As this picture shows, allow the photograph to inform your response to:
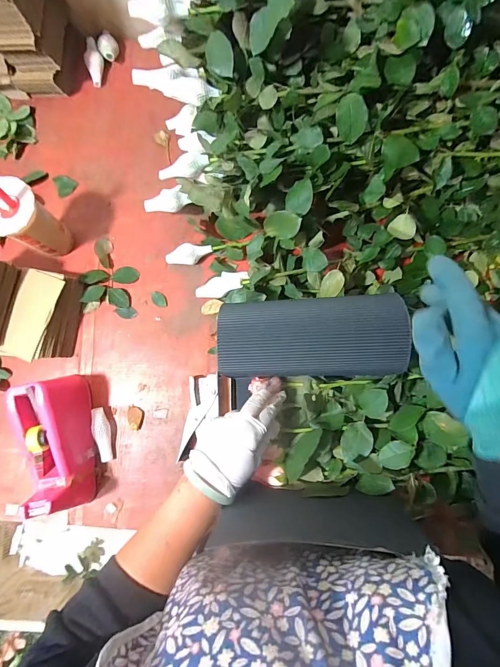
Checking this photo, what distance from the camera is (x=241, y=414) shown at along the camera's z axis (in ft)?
1.445

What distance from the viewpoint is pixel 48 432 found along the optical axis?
504mm

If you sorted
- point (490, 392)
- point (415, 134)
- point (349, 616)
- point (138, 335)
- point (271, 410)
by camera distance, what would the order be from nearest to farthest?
point (349, 616), point (490, 392), point (271, 410), point (415, 134), point (138, 335)

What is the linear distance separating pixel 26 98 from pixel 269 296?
0.632m

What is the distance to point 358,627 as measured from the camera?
0.233 metres

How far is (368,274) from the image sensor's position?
0.577 m

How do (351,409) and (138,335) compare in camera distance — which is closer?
(351,409)

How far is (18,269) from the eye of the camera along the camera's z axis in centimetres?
56.5

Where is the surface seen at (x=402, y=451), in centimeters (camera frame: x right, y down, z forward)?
(19.9, 15.5, 45.3)

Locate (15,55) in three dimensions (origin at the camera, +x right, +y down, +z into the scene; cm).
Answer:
(-39.7, -47.0, 58.4)

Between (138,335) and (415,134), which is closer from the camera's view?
(415,134)

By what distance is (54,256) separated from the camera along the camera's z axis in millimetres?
627

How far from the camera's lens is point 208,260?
0.606 m

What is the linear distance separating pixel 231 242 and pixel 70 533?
1226 millimetres

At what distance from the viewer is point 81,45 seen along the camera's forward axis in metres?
0.664

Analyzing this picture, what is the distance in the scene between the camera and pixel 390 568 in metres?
0.278

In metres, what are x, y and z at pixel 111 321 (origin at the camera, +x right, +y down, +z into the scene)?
(-0.244, -0.021, 0.611)

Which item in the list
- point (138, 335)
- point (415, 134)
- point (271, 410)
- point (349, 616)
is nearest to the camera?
point (349, 616)

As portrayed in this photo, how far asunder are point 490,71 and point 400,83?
11.8 centimetres

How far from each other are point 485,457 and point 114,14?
35.37 inches

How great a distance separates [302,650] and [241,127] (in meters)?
0.619

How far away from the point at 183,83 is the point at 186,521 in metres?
0.627
